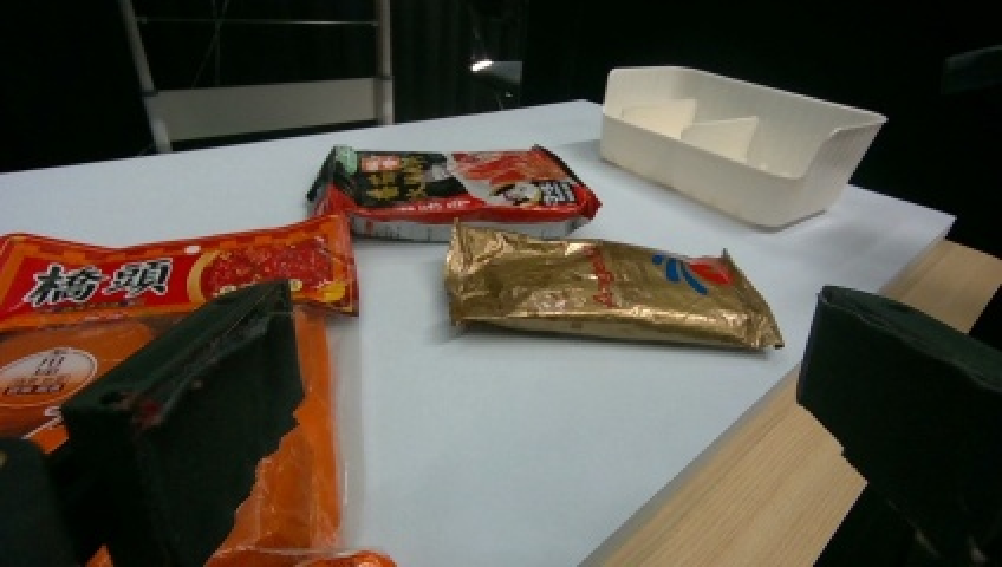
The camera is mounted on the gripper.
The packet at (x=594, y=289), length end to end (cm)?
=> ~19.1cm
